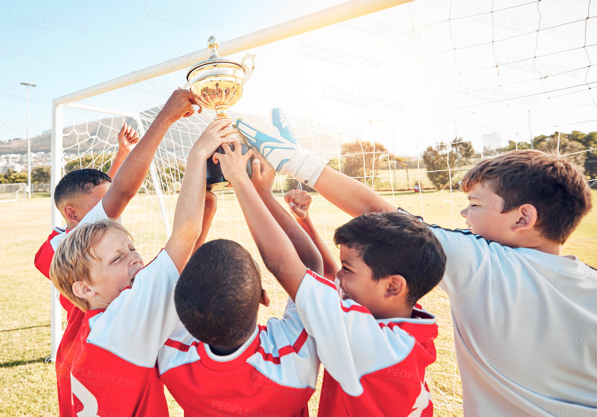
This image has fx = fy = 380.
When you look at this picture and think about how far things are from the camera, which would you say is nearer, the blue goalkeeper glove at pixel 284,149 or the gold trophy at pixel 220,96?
blue goalkeeper glove
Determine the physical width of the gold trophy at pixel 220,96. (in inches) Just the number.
6.3
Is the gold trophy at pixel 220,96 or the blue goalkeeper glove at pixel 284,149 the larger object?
gold trophy
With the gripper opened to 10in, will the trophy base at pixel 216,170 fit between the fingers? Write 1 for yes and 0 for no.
1
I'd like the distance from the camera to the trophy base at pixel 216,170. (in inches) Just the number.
36.5
